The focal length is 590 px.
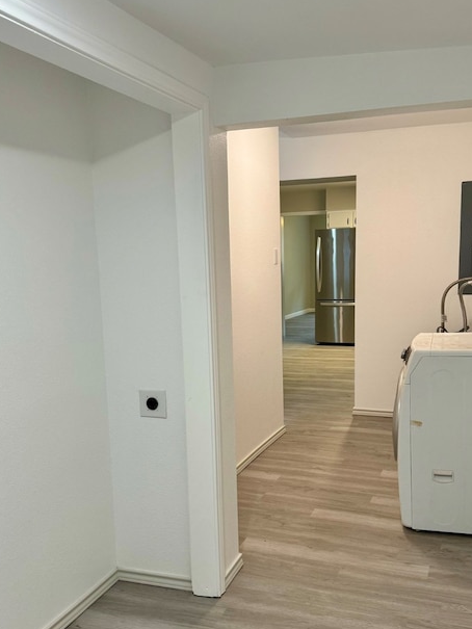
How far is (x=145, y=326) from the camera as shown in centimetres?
256

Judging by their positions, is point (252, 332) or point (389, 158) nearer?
point (252, 332)

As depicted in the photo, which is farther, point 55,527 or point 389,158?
point 389,158

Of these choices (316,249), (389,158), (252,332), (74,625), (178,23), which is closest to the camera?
(178,23)

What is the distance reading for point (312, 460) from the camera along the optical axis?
4.19m

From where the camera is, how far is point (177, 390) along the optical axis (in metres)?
2.53

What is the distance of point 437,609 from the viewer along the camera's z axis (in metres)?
2.31

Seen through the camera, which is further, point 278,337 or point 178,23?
point 278,337

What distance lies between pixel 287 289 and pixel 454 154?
728cm

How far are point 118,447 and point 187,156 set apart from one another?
1300 millimetres

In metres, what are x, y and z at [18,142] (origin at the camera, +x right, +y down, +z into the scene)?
(-0.77, -0.60, 2.18)

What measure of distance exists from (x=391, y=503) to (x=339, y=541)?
590mm

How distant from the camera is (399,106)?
2219 millimetres

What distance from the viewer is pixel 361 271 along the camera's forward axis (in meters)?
5.23

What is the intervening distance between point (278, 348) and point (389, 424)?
49.0 inches

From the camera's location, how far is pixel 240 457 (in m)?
4.04

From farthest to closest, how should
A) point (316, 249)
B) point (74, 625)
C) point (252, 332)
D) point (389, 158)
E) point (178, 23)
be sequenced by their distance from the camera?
point (316, 249)
point (389, 158)
point (252, 332)
point (74, 625)
point (178, 23)

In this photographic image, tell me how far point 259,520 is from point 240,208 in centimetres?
203

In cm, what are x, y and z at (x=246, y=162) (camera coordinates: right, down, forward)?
(8, -103, 412)

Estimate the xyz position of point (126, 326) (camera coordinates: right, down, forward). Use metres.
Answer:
(-0.48, 0.06, 2.59)

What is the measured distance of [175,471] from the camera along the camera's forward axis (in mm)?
2568

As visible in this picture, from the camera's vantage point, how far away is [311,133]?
18.3 ft

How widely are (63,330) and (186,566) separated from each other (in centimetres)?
119
